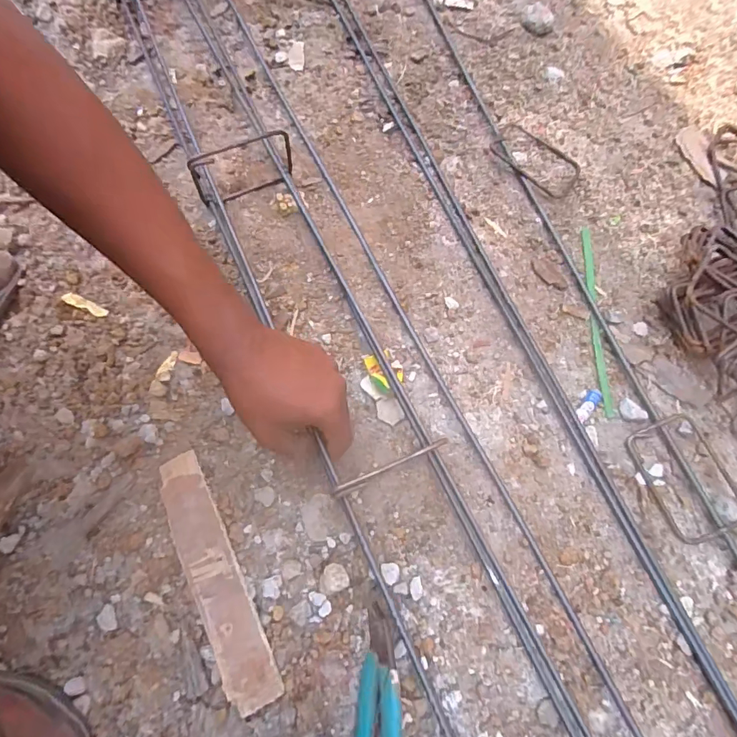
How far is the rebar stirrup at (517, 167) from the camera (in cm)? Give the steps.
Edge pixels: (501, 132), (574, 187)
Physical size ≈ 11.8 cm
Size in the image = √((574 - 501)² + (187 - 132)²) = 91 px
Focal length ≈ 450 px
Distance from the camera = focal length × physical size / size in the image = 450 × 11.8 / 91 = 58.4 cm
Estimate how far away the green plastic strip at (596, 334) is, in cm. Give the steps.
Edge pixels: (583, 227), (608, 417)
Physical size ≈ 21.9 cm
Size in the image = √((608 - 583)² + (417 - 227)²) = 192 px
Distance from the camera = focal length × physical size / size in the image = 450 × 21.9 / 192 = 51.3 cm
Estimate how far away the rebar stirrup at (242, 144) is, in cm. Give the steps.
Edge pixels: (194, 184), (291, 152)
Physical size ≈ 11.8 cm
Size in the image = √((291 - 194)² + (184 - 152)²) = 102 px
Distance from the camera = focal length × physical size / size in the image = 450 × 11.8 / 102 = 52.1 cm
